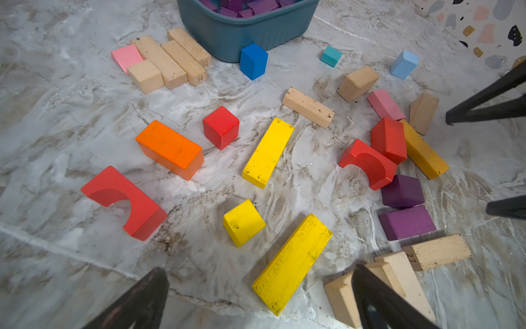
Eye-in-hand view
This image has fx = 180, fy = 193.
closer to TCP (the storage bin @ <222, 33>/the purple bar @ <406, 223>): The purple bar.
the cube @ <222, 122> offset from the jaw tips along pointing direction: 13.7 cm.
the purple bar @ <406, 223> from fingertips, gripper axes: 16.5 cm to the right, 5.6 cm down and 9.8 cm forward.
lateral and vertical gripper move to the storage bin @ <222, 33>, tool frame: 4.9 cm to the left and 12.8 cm up.
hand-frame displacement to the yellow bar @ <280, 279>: 1.8 cm to the right, 6.3 cm down and 4.0 cm forward.
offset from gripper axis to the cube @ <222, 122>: 4.1 cm to the left and 4.0 cm up.
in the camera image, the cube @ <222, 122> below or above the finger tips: Above.
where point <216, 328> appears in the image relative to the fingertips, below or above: Below.
